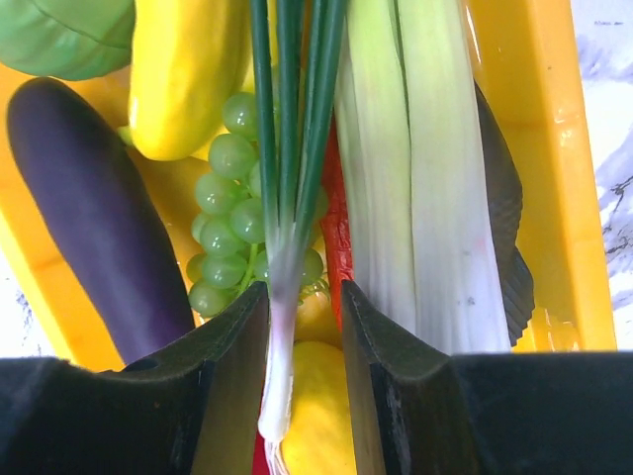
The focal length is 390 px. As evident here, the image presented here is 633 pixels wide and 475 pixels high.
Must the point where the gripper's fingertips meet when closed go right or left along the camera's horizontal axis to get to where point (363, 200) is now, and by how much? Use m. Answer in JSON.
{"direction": "right", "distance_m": 0.021}

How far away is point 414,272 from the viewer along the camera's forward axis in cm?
12.7

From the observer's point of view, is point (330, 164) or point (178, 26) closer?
point (178, 26)

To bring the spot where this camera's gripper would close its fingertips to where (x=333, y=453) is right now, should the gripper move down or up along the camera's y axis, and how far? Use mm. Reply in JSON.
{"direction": "down", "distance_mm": 75}

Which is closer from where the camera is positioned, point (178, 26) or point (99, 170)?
point (178, 26)

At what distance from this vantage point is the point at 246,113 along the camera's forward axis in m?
0.149

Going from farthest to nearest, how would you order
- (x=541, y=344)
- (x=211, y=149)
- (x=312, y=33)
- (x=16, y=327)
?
(x=16, y=327)
(x=541, y=344)
(x=211, y=149)
(x=312, y=33)

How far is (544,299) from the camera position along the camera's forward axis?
174 millimetres

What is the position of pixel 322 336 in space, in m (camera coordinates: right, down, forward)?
(0.002, 0.052, 0.209)

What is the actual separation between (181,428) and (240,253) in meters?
0.125

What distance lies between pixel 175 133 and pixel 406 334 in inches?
4.56

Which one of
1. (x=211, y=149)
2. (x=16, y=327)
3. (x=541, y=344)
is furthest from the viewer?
(x=16, y=327)

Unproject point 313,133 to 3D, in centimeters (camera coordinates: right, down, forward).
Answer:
(-0.2, -3.5, 12.8)

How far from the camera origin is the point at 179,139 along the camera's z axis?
15.4 centimetres

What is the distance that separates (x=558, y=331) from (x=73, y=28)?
222 millimetres

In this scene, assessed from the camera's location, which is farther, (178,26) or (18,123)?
(18,123)

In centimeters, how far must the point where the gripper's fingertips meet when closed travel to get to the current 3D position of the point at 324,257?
4.0

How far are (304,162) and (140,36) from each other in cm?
7.0

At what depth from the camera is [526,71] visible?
5.00 inches

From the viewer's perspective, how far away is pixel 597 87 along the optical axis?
6.64 inches

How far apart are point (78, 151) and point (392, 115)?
13.5 centimetres

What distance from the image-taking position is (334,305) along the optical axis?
0.195m

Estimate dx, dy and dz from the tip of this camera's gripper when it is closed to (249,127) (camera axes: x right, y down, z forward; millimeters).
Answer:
(-21, -63, 1)

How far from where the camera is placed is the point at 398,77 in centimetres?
12.2

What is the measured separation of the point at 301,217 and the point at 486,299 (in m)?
0.066

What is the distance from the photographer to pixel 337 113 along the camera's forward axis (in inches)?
5.33

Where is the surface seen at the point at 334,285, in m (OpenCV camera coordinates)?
(0.008, 0.022, 0.188)
